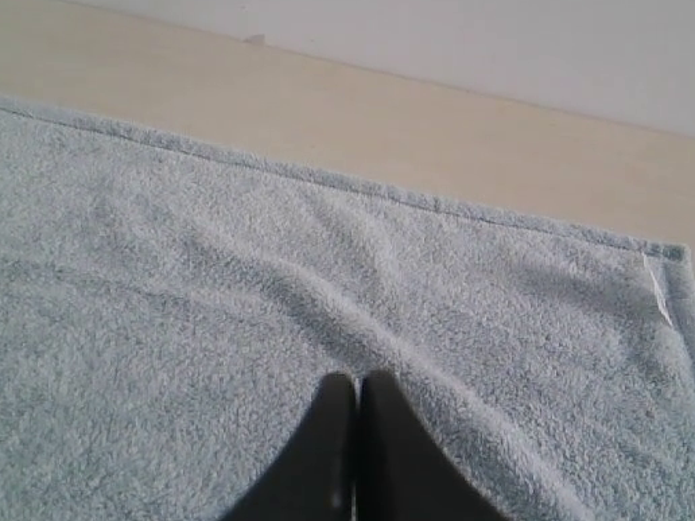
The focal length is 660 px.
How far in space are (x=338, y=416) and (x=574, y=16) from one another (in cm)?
59.1

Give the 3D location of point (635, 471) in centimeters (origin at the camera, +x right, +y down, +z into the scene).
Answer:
(13.6, 10.0, 31.5)

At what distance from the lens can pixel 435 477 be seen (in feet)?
0.269

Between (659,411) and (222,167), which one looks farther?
(222,167)

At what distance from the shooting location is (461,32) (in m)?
0.629

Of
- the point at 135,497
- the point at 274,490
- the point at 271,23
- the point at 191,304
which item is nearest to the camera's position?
the point at 274,490

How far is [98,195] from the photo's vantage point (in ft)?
1.421

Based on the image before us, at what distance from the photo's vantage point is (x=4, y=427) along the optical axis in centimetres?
29.5

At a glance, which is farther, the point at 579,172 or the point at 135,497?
the point at 579,172

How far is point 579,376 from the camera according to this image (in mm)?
359

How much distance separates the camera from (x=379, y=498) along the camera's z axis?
8.2 centimetres

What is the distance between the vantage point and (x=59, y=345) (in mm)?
334

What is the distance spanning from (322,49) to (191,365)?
43.6cm

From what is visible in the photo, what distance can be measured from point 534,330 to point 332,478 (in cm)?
32.2

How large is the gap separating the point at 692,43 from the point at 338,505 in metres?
0.635

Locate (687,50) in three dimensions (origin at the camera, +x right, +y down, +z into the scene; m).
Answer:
(0.305, -0.189, 0.589)

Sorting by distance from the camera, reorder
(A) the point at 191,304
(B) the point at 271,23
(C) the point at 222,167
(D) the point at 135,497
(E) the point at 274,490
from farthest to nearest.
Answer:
(B) the point at 271,23 > (C) the point at 222,167 > (A) the point at 191,304 > (D) the point at 135,497 > (E) the point at 274,490

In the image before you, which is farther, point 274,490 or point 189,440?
point 189,440

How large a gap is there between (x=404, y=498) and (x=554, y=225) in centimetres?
42.4

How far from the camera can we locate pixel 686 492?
31.0cm

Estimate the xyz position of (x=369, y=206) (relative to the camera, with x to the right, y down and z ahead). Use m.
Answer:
(0.016, -0.038, 0.466)

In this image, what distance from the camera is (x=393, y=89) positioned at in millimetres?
639

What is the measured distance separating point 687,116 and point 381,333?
1.449 feet
